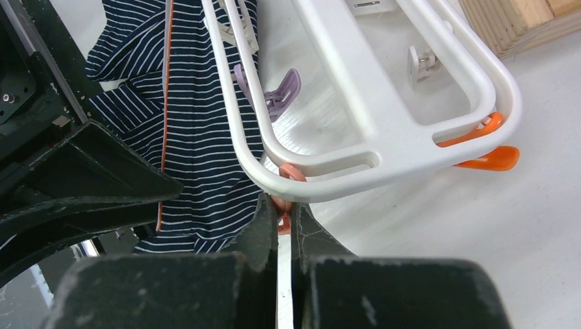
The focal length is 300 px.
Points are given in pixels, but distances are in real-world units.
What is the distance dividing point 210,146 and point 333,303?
0.246m

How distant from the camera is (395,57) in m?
0.241

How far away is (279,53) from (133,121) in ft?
0.518

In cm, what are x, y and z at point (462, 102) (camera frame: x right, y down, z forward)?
(13.4, -4.9, 22.6)

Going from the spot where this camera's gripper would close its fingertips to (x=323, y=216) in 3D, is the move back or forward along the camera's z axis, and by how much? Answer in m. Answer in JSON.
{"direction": "forward", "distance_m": 0.095}

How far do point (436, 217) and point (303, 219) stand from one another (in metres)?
0.161

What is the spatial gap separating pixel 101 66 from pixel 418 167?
1.024ft

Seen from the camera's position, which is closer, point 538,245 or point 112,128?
point 538,245

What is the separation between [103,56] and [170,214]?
0.579 feet

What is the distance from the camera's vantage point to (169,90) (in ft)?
0.909

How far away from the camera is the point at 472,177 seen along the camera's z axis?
221mm

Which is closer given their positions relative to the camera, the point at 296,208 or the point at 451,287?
the point at 451,287

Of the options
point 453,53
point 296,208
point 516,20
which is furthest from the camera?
point 516,20

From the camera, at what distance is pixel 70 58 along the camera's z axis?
1.067 ft

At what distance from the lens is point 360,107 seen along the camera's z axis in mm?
135

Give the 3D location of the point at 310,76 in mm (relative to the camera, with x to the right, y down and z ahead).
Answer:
(19, -78, 257)

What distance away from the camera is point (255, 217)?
10.9cm

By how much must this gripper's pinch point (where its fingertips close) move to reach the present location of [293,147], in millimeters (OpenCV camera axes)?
(5, -33, 106)

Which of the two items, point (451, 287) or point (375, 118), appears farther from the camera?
point (375, 118)

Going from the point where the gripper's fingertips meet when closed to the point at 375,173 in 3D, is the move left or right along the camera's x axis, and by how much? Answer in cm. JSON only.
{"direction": "right", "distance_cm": 3.7}

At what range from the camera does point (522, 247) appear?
0.209 m

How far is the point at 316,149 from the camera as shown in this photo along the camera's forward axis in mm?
251

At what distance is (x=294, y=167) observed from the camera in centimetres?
12.7

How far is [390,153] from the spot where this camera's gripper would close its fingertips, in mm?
55

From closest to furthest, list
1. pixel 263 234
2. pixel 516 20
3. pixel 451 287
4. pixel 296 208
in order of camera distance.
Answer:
pixel 451 287, pixel 263 234, pixel 296 208, pixel 516 20

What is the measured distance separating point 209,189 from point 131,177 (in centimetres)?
6.6

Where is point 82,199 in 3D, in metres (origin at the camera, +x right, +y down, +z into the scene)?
(-0.130, 0.021, 0.185)
